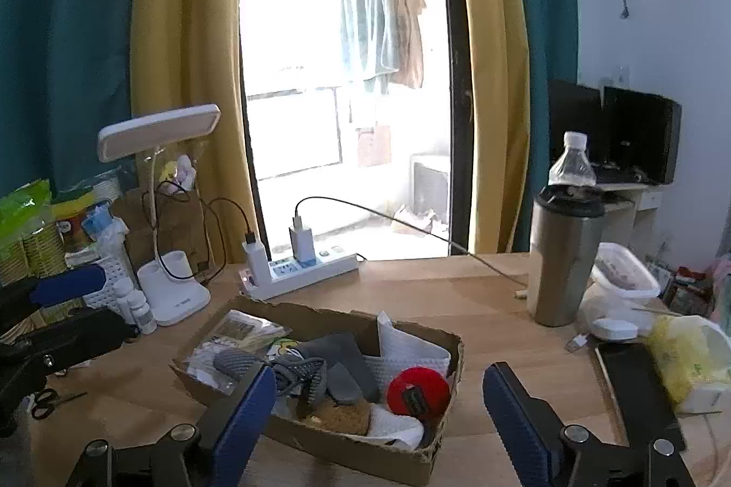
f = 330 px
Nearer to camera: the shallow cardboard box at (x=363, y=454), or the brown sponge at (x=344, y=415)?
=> the shallow cardboard box
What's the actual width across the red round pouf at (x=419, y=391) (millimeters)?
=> ~50 millimeters
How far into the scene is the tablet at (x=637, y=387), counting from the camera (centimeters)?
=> ~25.7 centimeters
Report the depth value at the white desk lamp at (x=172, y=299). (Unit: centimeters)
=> ~45.0 centimeters
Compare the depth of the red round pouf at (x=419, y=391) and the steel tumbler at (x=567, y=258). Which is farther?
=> the steel tumbler
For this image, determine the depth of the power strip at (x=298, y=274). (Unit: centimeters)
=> ~49.5 centimeters
